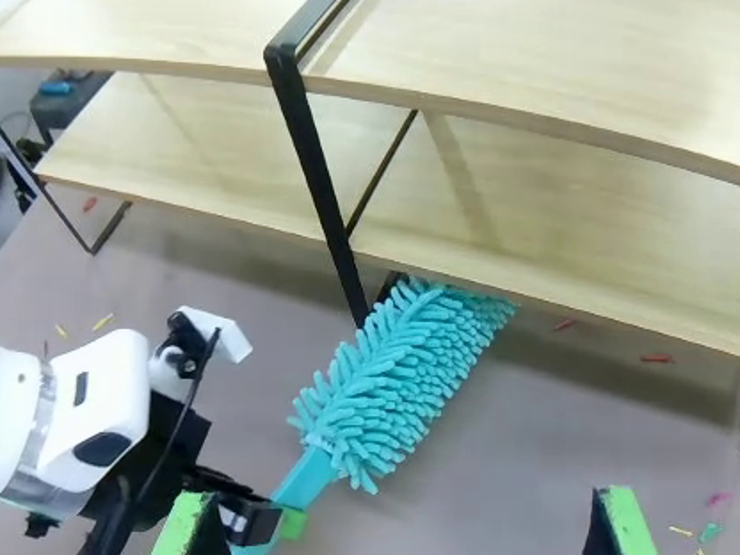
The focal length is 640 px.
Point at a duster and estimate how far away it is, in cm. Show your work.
Position in the image: (392, 378)
Edge pixels: (330, 366), (419, 442)
Apparent size = √((419 - 330)² + (442 - 366)²) = 117 px
Real size ≈ 9.5 cm
Depth = focal length · real size / apparent size = 640 · 9.5 / 117 = 52.0 cm
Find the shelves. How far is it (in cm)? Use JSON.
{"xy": [573, 52], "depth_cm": 35.4}
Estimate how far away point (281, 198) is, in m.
0.565
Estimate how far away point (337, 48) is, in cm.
38.0
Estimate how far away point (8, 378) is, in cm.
28.8
